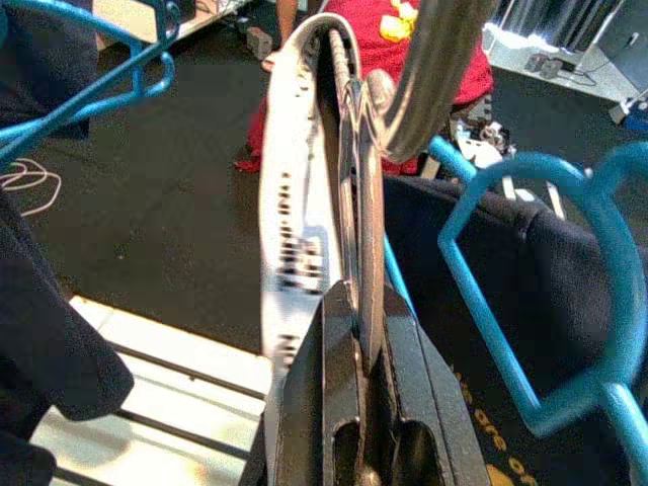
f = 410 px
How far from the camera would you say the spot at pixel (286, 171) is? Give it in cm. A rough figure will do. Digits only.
15
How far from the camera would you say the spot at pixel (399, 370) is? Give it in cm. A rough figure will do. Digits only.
7
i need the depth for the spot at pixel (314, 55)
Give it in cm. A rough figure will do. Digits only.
16
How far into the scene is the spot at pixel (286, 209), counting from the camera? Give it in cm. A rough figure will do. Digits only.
14
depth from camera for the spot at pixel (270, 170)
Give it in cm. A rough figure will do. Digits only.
15
